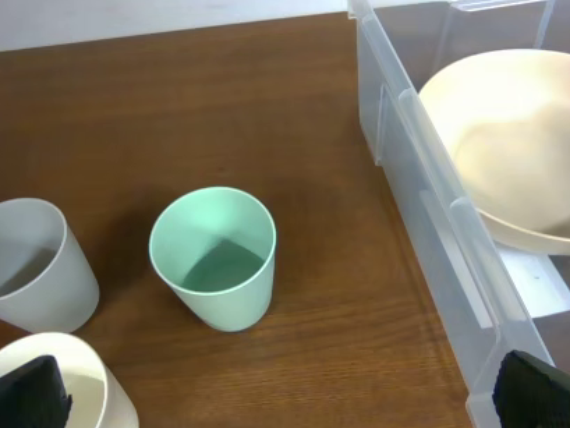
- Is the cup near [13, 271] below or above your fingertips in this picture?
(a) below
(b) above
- (b) above
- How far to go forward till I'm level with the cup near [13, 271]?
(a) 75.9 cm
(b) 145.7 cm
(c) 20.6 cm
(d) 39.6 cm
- (c) 20.6 cm
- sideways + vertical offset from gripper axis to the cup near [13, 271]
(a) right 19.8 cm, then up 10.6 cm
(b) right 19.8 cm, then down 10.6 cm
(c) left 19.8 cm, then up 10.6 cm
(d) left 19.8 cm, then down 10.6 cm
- (d) left 19.8 cm, then down 10.6 cm
